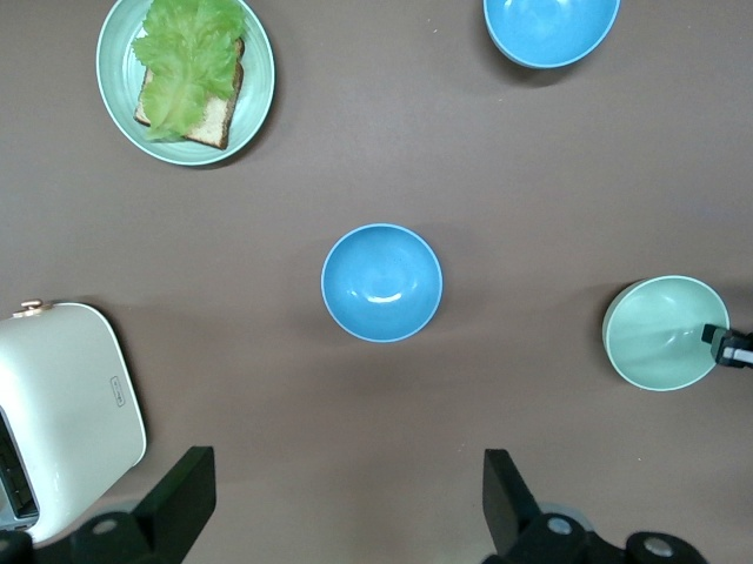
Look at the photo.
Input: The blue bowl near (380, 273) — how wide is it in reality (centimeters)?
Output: 13.5cm
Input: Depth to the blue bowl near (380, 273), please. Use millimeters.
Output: 543mm
